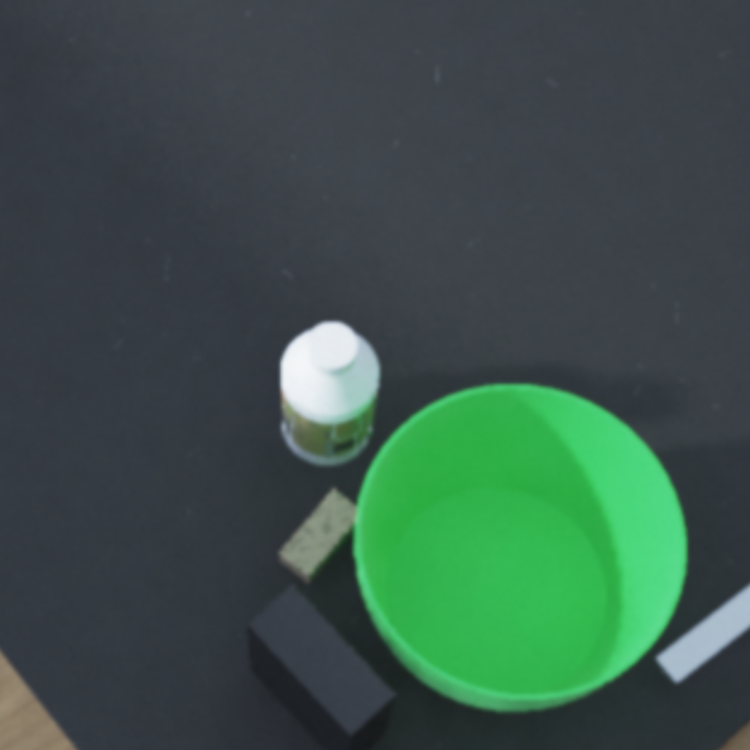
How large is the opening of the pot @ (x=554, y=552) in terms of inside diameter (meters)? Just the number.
0.189
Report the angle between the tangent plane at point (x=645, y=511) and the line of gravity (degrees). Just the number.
8
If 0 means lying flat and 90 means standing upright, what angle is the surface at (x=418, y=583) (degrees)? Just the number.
0
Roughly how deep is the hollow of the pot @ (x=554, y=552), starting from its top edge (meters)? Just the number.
0.113
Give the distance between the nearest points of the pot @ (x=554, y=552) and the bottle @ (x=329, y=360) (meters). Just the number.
0.037
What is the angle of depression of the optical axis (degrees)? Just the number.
66
